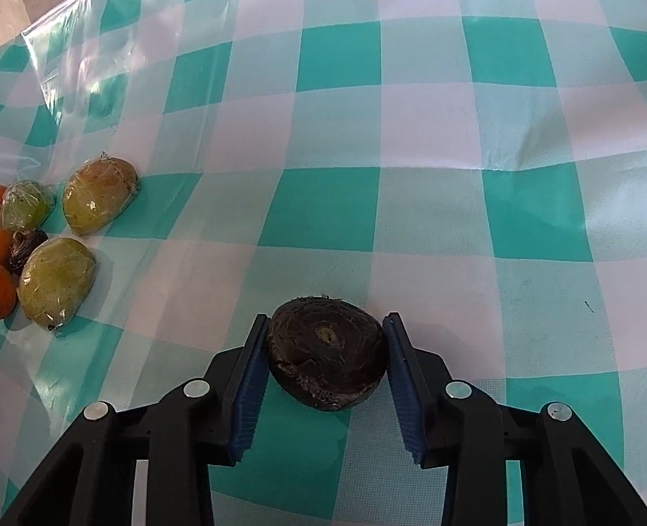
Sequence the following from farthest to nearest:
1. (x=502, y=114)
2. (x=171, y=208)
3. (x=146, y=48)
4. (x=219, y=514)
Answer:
(x=146, y=48), (x=171, y=208), (x=502, y=114), (x=219, y=514)

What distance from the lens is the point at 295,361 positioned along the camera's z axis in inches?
4.03

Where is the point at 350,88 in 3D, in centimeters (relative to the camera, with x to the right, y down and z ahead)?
(1.7, -11.0, 19.6)

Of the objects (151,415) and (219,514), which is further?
(219,514)

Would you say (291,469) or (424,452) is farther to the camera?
(291,469)

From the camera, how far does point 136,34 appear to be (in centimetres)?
24.0

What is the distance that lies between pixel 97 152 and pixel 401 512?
334 mm

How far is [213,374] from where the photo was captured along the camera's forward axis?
0.292 ft

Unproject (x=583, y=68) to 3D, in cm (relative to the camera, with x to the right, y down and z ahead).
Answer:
(16.6, -12.0, 14.5)

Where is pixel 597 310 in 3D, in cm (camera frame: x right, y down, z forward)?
(12.4, 2.4, 11.9)

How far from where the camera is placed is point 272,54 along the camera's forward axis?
21.3 cm

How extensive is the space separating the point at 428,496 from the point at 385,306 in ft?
0.257

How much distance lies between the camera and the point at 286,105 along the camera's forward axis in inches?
8.17

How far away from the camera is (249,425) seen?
7.9 cm

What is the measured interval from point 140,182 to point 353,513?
23.9cm

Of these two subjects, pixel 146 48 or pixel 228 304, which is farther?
pixel 146 48

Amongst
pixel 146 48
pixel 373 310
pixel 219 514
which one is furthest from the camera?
pixel 146 48

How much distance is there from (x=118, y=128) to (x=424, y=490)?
33.1 cm

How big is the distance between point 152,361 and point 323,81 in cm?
19.1

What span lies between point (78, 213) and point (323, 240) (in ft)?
0.555

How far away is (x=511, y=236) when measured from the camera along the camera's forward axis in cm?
14.9

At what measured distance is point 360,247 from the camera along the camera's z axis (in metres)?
0.160

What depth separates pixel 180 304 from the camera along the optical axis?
0.155 metres
